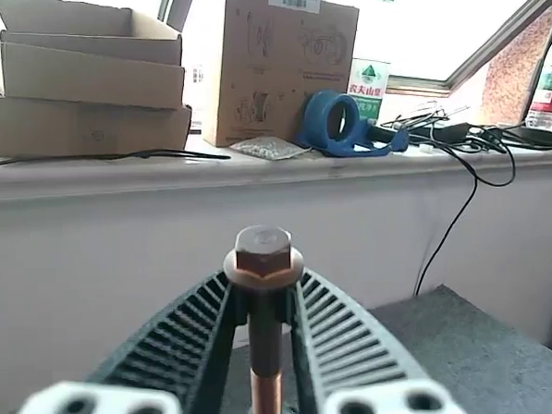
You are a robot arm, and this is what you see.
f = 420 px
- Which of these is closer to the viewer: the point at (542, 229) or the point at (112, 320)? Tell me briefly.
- The point at (112, 320), by the look of it.
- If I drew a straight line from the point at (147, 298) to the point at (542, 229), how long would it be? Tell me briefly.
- roughly 786 millimeters
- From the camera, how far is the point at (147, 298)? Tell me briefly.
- The depth is 454 millimeters.
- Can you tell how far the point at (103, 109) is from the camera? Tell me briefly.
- 347 millimeters, roughly.
